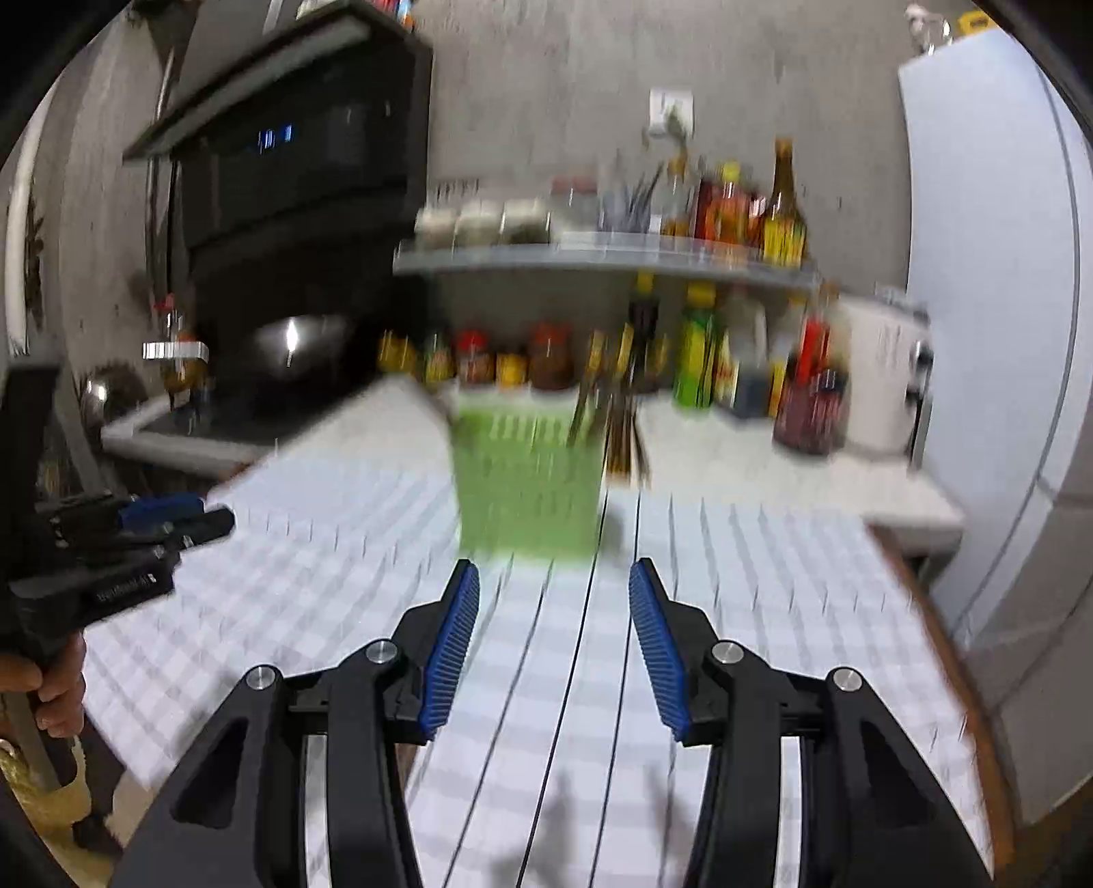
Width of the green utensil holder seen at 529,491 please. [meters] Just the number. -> 0.129
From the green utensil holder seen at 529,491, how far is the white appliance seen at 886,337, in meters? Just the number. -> 0.649
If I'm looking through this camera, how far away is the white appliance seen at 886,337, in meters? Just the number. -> 0.519
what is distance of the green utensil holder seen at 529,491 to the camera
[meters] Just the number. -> 0.369
